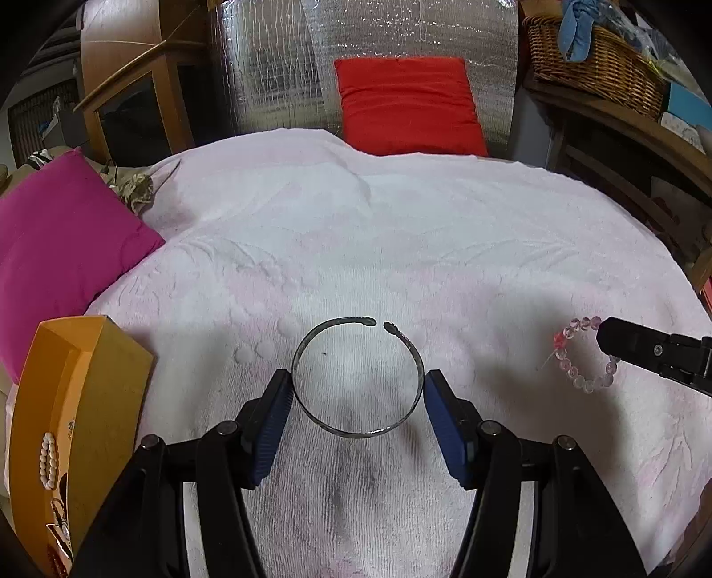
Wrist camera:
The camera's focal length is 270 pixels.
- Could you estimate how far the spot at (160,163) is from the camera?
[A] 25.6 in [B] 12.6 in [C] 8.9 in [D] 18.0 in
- [D]
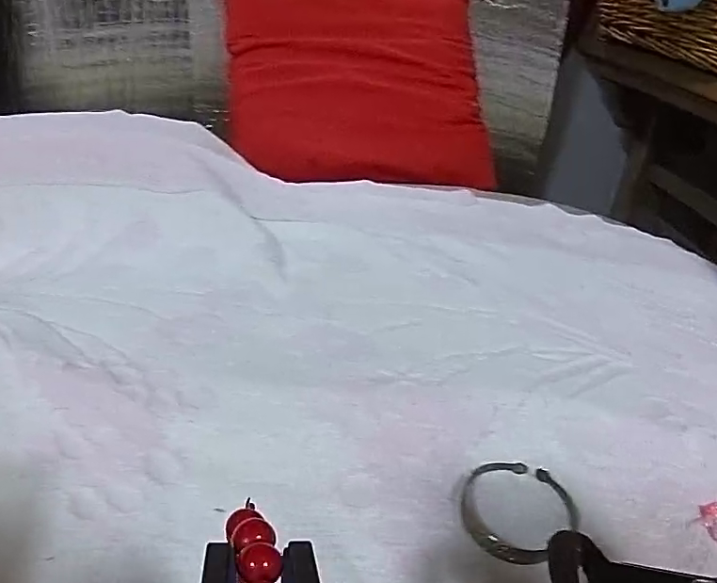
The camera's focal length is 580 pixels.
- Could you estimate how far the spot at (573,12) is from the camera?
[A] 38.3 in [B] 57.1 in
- [A]
